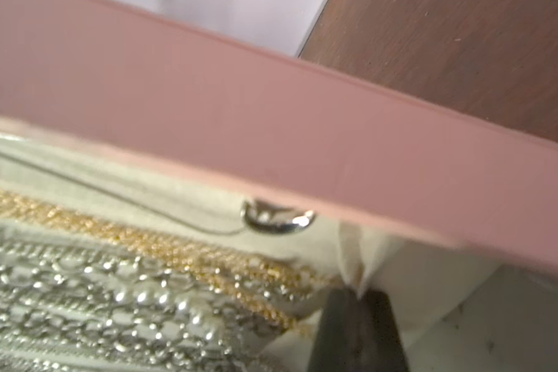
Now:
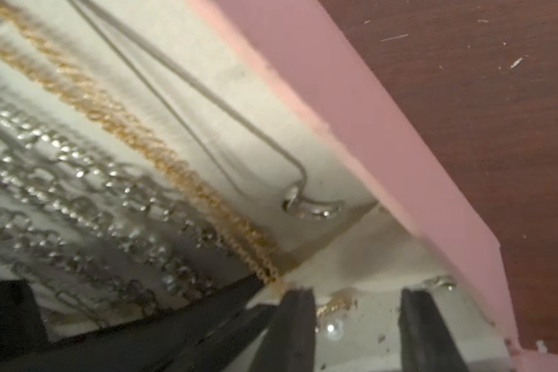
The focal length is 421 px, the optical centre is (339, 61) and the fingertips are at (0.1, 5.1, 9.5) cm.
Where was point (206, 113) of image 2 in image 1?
[105, 166]
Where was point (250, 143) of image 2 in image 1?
[167, 179]
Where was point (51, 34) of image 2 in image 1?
out of view
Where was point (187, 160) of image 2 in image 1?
[137, 223]
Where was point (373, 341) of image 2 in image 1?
[482, 350]
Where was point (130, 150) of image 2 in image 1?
[88, 236]
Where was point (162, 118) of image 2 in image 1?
[78, 193]
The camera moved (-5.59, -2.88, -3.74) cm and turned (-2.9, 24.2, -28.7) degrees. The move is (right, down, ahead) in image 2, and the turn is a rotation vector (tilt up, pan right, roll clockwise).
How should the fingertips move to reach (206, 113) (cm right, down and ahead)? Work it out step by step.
Match in image 1: (105, 166)
Lens distortion: small
Corrected for the turn = (105, 166) rotated by (2.9, -24.2, 28.7) degrees = (-248, -53)
Shift in x = -248 - 206 = -454 px
Pixels from centre = -248 - 339 = -587 px
Depth = (focal length · move right - pixels from centre · move ahead) / shift = (421 · (-5.59) - (-587) · (-3.74)) / (-454) = (-2353.39 - 2195.38) / (-454) = -4548.77 / (-454) = 10.0 cm
Right of the camera = (x - centre x) · depth / focal length = (206 - 339) · 10.0 / 421 = -3.2 cm
Down from the camera = (y - centre y) · depth / focal length = (113 - 61) · 10.0 / 421 = 1.2 cm
From the fingertips = (right, down, depth) - fingertips = (-3.2, 1.2, 10.0) - (0.1, 5.1, 9.5) = (-3.3, -3.9, 0.5) cm
Between the fingers? no
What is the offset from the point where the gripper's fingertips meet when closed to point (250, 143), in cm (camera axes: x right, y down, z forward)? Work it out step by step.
Match in image 1: (167, 179)
Lens distortion: small
Corrected for the turn = (167, 179) rotated by (2.9, -24.2, 28.7) degrees = (-143, 10)
Shift in x = -143 - 250 = -393 px
Pixels from centre = -143 - 339 = -482 px
Depth = (focal length · move right - pixels from centre · move ahead) / shift = (421 · (-5.59) - (-482) · (-3.74)) / (-393) = (-2353.39 - 1802.68) / (-393) = -4156.07 / (-393) = 10.6 cm
Right of the camera ≈ -2.3 cm
Down from the camera ≈ 1.9 cm
From the fingertips = (right, down, depth) - fingertips = (-2.3, 1.9, 10.6) - (0.1, 5.1, 9.5) = (-2.4, -3.2, 1.1) cm
Between the fingers? no
